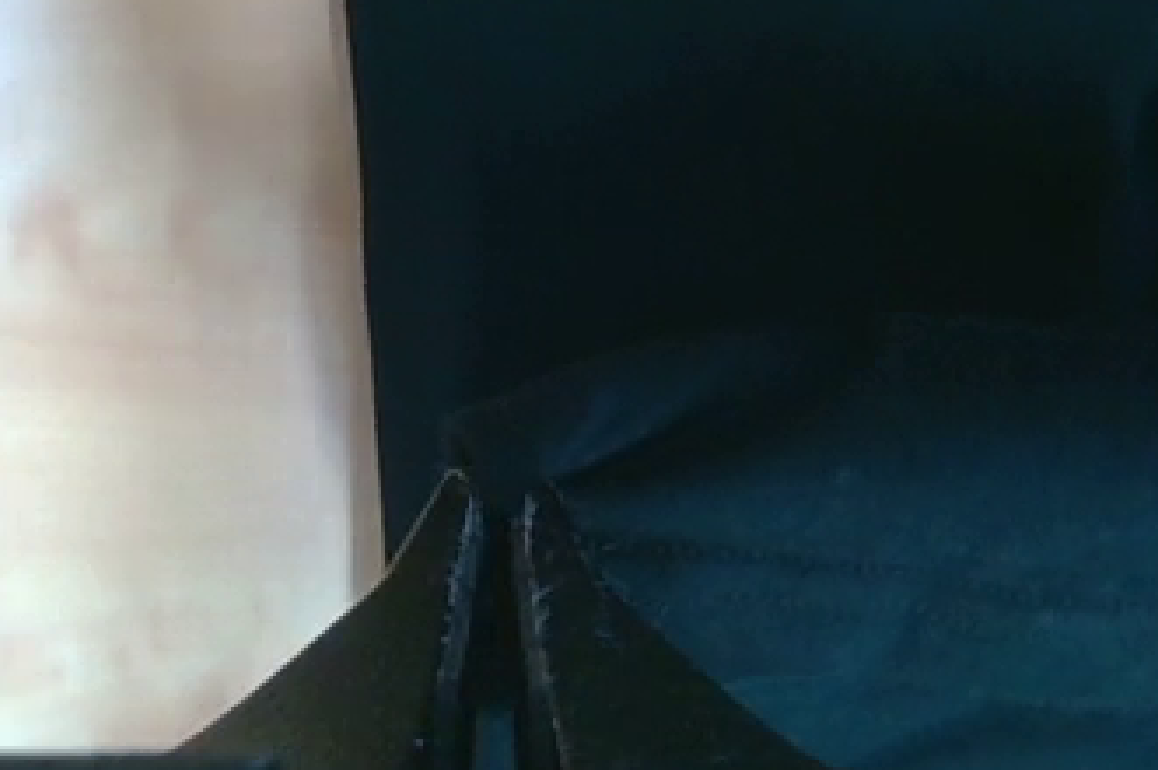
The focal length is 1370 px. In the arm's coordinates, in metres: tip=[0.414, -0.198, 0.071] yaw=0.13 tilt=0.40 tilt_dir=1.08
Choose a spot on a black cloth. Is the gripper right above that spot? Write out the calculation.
Black cloth: pixel (939, 526)
Spot straight below the gripper: (407, 275)
Gap right in the image ≈ 0.061 m
Gap up in the image ≈ -0.019 m
Image right, in the arm's axes = (cos(yaw), sin(yaw)) = (cos(0.13), sin(0.13)) = (0.992, 0.130)
Image up, in the arm's axes = (-sin(yaw), cos(yaw)) = (-0.130, 0.992)
Move = gap right × image right + gap up × image up = 0.061 × (0.992, 0.130) + (-0.019) × (-0.130, 0.992) = (0.063, -0.011) m
New position = tip + move = (0.414, -0.198) + (0.063, -0.011) = (0.477, -0.209) m
Length of the move = √(0.063² + (-0.011)²) = 0.064 m
Lined up (within 0.02 m)? 0.064 ≥ 0.02, so no
